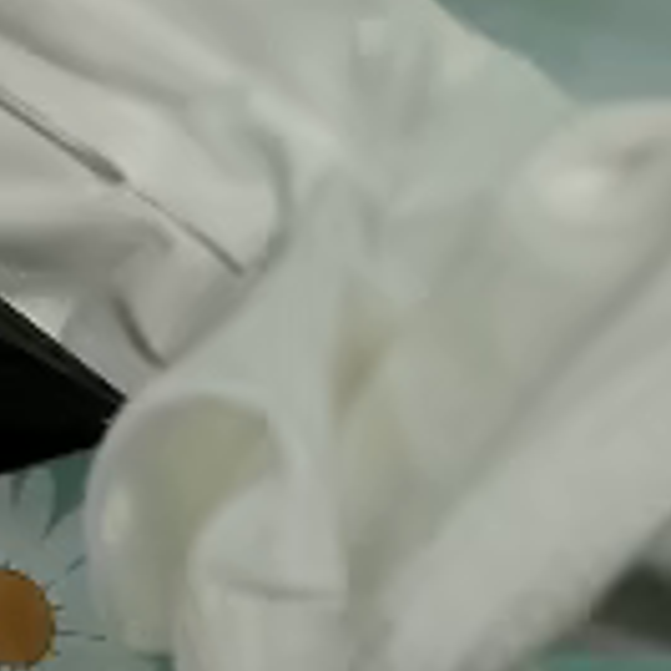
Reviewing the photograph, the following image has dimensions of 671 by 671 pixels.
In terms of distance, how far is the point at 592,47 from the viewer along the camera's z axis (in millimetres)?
318

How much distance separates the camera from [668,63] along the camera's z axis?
31.4cm

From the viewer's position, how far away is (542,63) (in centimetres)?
32.2

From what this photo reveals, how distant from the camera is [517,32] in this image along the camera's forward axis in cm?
32.3

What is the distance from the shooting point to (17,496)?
398mm
